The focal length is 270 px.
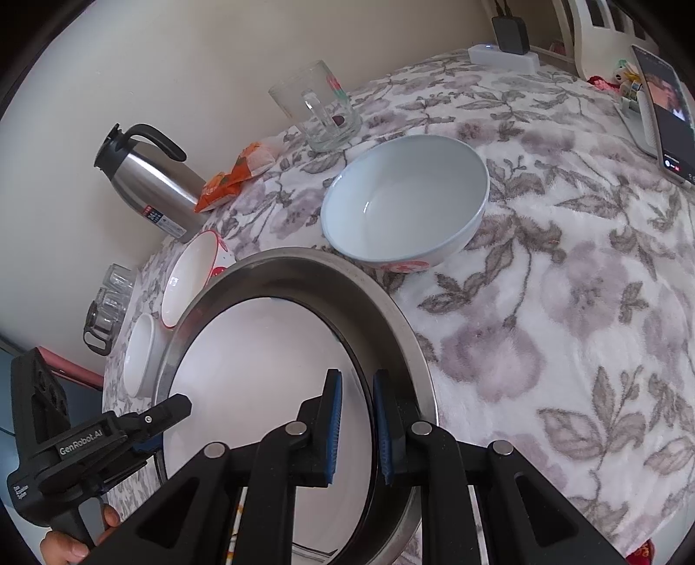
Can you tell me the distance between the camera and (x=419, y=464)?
6.5 centimetres

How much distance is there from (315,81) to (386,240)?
231mm

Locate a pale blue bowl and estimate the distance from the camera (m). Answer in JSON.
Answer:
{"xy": [404, 200], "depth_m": 0.186}

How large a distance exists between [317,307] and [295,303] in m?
0.02

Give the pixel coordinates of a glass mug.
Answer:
(317,109)

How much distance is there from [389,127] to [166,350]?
0.34 m

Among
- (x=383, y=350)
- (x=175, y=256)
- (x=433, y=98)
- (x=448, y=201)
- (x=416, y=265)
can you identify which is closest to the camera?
(x=383, y=350)

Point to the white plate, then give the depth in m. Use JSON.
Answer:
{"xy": [261, 370], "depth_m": 0.168}

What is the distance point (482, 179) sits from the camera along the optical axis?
131 mm

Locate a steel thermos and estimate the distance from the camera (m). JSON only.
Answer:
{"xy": [143, 183], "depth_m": 0.318}

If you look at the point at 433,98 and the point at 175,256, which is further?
the point at 175,256

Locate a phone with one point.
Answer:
[665, 113]

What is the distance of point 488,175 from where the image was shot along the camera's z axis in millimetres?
126

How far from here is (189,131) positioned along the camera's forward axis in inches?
15.16

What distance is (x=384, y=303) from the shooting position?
12.4 cm

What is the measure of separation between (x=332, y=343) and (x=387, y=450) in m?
0.07

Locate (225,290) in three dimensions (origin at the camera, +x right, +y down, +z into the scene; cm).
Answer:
(-9.9, -1.3, 19.3)

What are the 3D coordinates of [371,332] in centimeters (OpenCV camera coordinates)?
(0.9, 1.2, 12.6)

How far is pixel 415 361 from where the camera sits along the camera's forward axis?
0.11m

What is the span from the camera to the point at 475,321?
0.15m

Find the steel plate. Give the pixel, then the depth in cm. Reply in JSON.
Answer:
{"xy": [391, 313], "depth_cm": 12.1}

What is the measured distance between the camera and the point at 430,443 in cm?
6.9

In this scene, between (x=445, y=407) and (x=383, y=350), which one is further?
(x=445, y=407)
